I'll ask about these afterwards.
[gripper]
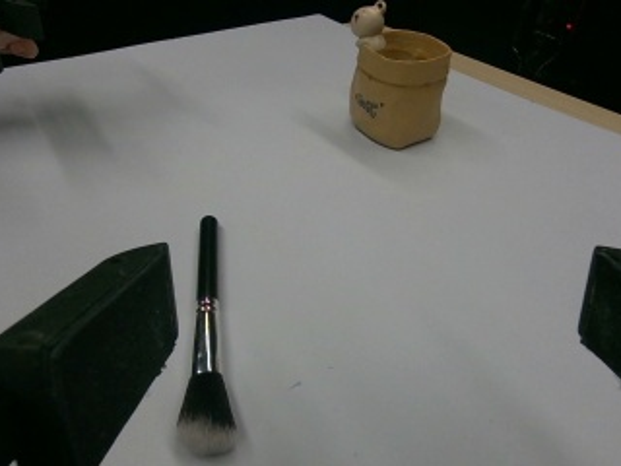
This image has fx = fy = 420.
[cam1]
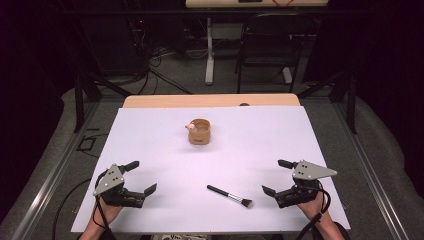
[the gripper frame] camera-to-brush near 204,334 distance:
21.5 centimeters.
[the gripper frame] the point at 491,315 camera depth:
22.5 centimeters.
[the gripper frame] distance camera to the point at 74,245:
28.0 centimeters.
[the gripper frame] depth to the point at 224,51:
54.8 centimeters.
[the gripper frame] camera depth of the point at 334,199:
31.0 centimeters.
